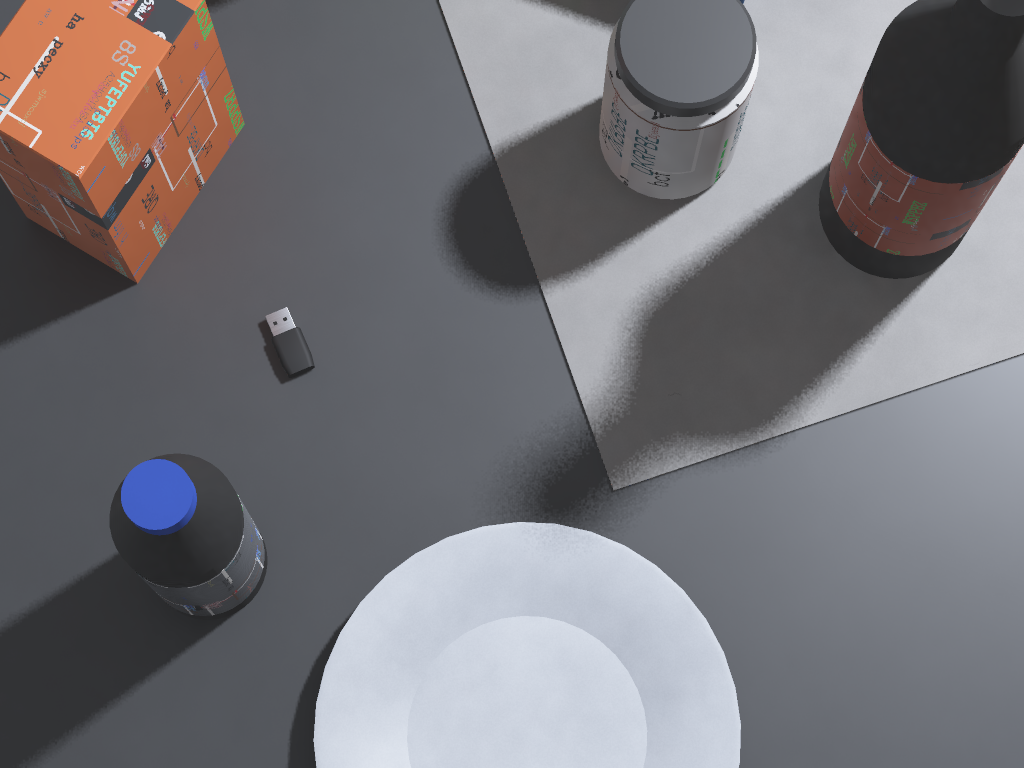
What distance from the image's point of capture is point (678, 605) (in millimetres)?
1116

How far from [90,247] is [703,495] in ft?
1.072

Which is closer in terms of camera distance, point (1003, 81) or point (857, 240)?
point (1003, 81)

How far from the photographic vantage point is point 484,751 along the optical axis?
1.113 meters

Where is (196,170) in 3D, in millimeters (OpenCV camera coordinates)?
(-157, -106, 1159)

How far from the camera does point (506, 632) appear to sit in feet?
3.697

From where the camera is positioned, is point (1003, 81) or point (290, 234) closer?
point (1003, 81)

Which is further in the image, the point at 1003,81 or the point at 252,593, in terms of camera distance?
the point at 252,593

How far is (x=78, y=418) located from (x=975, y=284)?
453mm

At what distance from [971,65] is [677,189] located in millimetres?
238

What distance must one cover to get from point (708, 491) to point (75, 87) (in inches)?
14.32

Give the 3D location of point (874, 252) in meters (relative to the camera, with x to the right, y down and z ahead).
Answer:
(0.177, -0.064, 1.139)

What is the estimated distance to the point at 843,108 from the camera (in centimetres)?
119.3

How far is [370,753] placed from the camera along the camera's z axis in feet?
3.629

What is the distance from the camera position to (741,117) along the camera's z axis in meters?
1.106

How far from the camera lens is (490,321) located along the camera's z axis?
1.168 m

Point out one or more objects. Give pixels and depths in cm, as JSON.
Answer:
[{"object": "plug", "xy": [289, 343], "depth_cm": 115.7}]

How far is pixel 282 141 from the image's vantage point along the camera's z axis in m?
1.190
